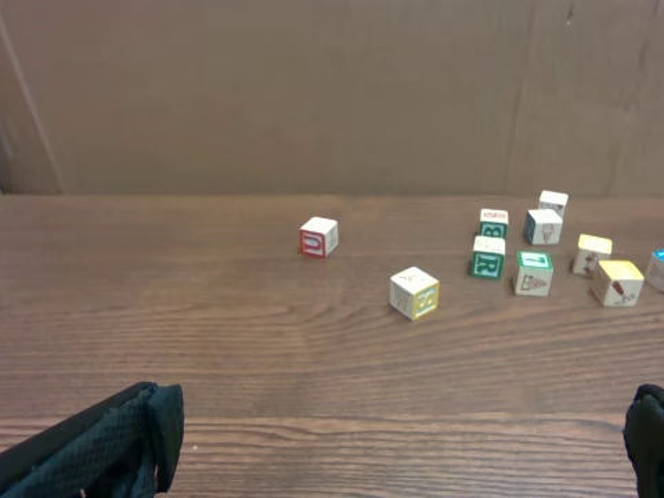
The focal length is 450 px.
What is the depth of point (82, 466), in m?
0.069
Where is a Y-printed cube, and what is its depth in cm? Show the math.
Location: (415, 288)
Edge pixels: (415, 267), (415, 320)
Span in the image = 320 - 267 = 53 px
True span ≈ 4.6 cm
Distance from the camera = focal length * true span / span in the image = 450 * 4.6 / 53 = 39.1 cm
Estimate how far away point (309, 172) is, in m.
0.635
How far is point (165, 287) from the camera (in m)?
0.427
